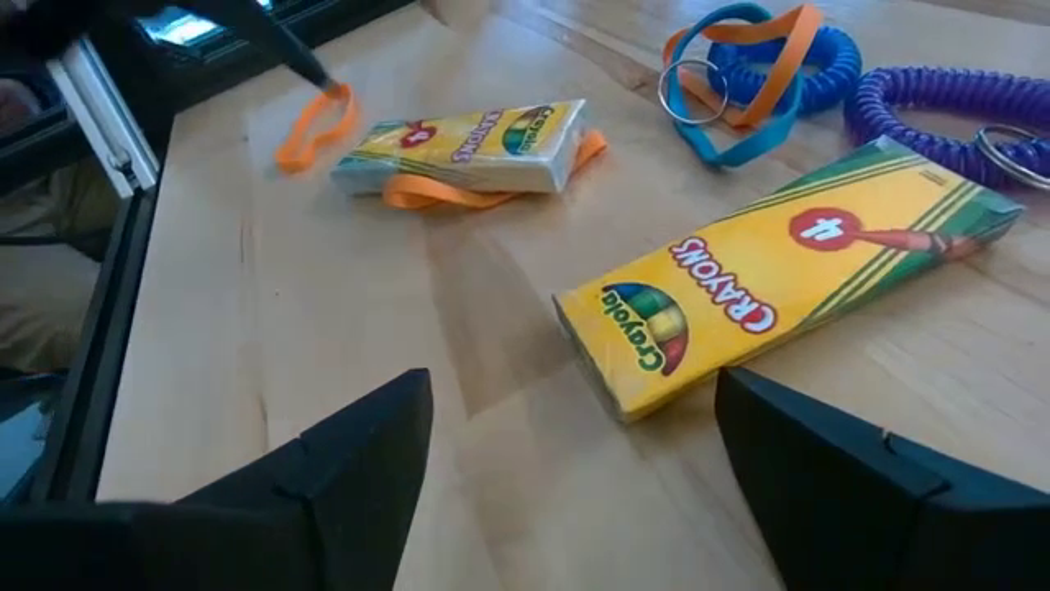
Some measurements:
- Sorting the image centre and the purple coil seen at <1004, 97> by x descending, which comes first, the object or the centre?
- the object
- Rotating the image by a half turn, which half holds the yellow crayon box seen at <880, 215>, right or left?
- left
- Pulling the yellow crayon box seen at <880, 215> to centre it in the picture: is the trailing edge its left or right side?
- right
